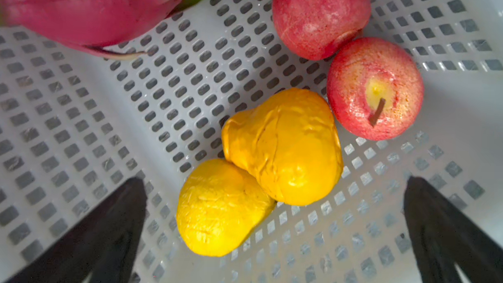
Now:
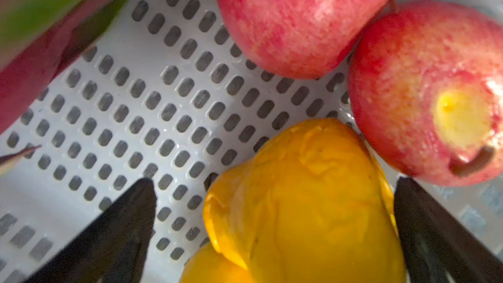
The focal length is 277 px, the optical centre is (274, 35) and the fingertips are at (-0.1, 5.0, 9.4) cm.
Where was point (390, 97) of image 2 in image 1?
[347, 74]
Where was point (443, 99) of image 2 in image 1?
[371, 81]
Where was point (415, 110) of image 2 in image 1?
[357, 82]
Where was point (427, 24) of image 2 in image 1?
[372, 44]
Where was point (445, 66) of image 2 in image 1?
[376, 64]
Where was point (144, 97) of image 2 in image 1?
[200, 52]
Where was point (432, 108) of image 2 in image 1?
[365, 84]
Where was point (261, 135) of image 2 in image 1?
[265, 99]
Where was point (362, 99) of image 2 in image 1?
[332, 74]
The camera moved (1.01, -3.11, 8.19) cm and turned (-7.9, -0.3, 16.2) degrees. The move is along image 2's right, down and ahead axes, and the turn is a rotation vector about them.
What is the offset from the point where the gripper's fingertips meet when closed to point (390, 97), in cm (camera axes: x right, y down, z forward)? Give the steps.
In image 1: (347, 74)
Lens distortion: small
Without the rotation = (347, 74) rotated by (7.9, 0.3, -16.2) degrees = (351, 14)
Parallax in y = 14 - 97 = -83 px
Pixels from centre = 14 - 35 = -21 px
Depth = (focal length * move down - pixels from centre * move ahead) / parallax = (277 * (-3.11) - (-21) * 8.19) / (-83) = (-861.47 - (-171.99)) / (-83) = -689.48 / (-83) = 8.3 cm
Right of the camera ~ 3.5 cm
Down from the camera ~ 1.7 cm
From the fingertips = (right, down, depth) - fingertips = (3.5, 1.7, 8.3) - (-0.1, 5.0, 9.4) = (3.6, -3.3, -1.1) cm
Between the fingers? no
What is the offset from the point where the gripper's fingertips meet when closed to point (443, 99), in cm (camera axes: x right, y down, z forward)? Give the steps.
In image 1: (371, 81)
Lens distortion: small
Without the rotation = (371, 81) rotated by (7.9, 0.3, -16.2) degrees = (376, 14)
Parallax in y = 14 - 99 = -85 px
Pixels from centre = 14 - 35 = -21 px
Depth = (focal length * move down - pixels from centre * move ahead) / parallax = (277 * (-3.11) - (-21) * 8.19) / (-85) = (-861.47 - (-171.99)) / (-85) = -689.48 / (-85) = 8.1 cm
Right of the camera = (x - centre x) * depth / focal length = (443 - 274) * 8.1 / 277 = 4.9 cm
Down from the camera = (y - centre y) * depth / focal length = (99 - 35) * 8.1 / 277 = 1.9 cm
From the fingertips = (right, down, depth) - fingertips = (4.9, 1.9, 8.1) - (-0.1, 5.0, 9.4) = (5.0, -3.1, -1.3) cm
Between the fingers? no
